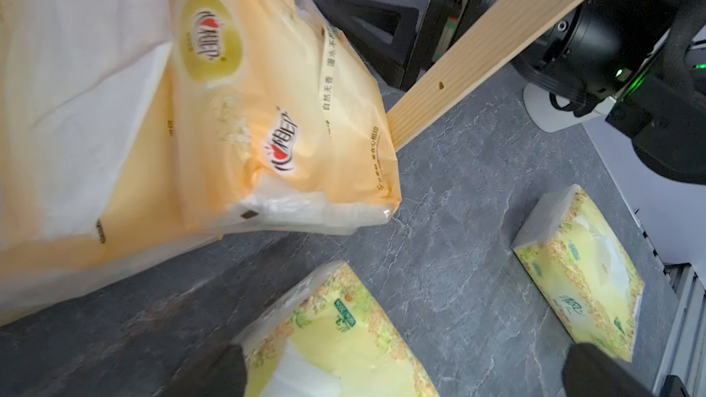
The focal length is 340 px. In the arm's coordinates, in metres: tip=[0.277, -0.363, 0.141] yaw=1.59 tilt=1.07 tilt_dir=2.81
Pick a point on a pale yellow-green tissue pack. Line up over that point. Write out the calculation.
Pale yellow-green tissue pack: pixel (567, 247)
Spot straight below the gripper: (307, 363)
Offset right in the picture: about 0.218 m
Offset up in the picture: about 0.084 m
Picture right, in the arm's axes = (cos(yaw), sin(yaw)) = (cos(1.59), sin(1.59)) = (-0.019, 1.000)
Picture up, in the arm's axes = (-sin(yaw), cos(yaw)) = (-1.000, -0.019)
Move = offset right * picture right + offset up * picture up = 0.218 * (-0.019, 1.000) + 0.084 * (-1.000, -0.019) = (-0.088, 0.216) m
Target = tip + move = (0.277, -0.363) + (-0.088, 0.216) = (0.189, -0.147) m
Length of the move = sqrt((-0.088)^2 + 0.216^2) = 0.233 m
Already lined up (within 0.02 m)? 0.233 >= 0.02, so no
